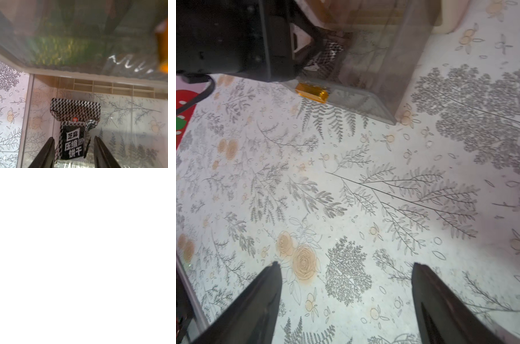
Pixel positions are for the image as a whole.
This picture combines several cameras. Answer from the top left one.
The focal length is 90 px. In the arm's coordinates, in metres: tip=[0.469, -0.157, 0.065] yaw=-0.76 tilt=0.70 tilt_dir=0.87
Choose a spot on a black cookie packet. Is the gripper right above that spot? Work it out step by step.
Black cookie packet: pixel (72, 144)
Spot straight below the gripper: (76, 137)
Offset right in the picture ≈ -0.004 m
Offset up in the picture ≈ -0.007 m
Picture right, in the arm's axes = (cos(yaw), sin(yaw)) = (cos(-0.76), sin(-0.76)) = (0.725, -0.689)
Picture up, in the arm's axes = (-sin(yaw), cos(yaw)) = (0.689, 0.725)
Move = offset right · picture right + offset up · picture up = -0.004 · (0.725, -0.689) + (-0.007) · (0.689, 0.725) = (-0.008, -0.002) m
New position = tip + move = (0.469, -0.157) + (-0.008, -0.002) = (0.461, -0.159) m
Distance to move = √((-0.008)² + (-0.002)²) = 0.008 m
Lined up (within 0.02 m)? 0.008 < 0.02, so yes
